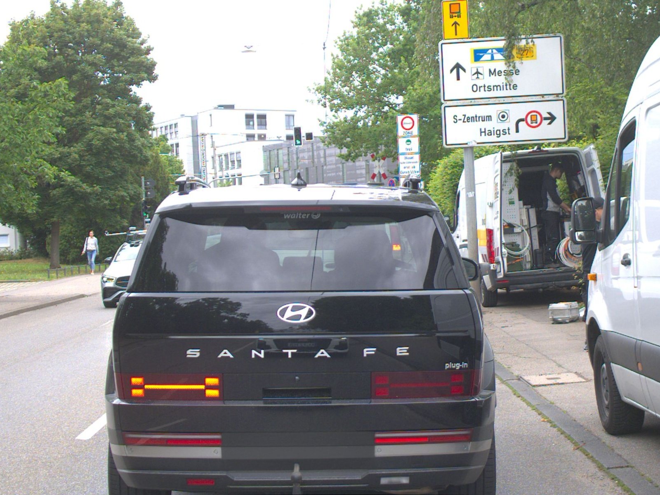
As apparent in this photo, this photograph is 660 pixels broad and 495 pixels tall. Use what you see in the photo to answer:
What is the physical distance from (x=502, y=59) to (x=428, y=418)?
17.3 meters

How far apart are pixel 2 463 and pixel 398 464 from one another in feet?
13.3

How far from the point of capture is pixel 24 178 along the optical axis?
3692cm

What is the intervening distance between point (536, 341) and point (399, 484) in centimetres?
1169

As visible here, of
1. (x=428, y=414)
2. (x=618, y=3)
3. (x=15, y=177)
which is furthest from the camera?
(x=15, y=177)

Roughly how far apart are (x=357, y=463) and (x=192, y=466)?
72 cm

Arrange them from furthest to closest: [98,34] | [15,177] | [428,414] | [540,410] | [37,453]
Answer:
[98,34]
[15,177]
[540,410]
[37,453]
[428,414]

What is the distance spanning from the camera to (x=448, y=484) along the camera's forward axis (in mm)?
6159

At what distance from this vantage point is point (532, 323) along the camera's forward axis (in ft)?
65.9

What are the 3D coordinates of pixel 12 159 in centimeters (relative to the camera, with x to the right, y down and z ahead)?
(-789, -218, 3524)

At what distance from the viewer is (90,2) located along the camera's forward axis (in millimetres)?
59933

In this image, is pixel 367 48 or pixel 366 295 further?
pixel 367 48

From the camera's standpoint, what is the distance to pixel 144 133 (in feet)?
195

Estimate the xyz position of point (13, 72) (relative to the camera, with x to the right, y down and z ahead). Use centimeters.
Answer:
(-788, -433, 3528)

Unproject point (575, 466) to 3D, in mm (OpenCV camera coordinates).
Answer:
(1540, 1361, 8844)

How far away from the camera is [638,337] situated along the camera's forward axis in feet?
28.4

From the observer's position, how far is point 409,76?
61.5 metres

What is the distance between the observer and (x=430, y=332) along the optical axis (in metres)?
6.16

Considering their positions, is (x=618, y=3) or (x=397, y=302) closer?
(x=397, y=302)

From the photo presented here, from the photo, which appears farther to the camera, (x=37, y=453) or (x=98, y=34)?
(x=98, y=34)

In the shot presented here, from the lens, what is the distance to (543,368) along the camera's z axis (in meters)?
14.5

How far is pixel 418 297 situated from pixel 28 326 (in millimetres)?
20181

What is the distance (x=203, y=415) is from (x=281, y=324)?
541 mm
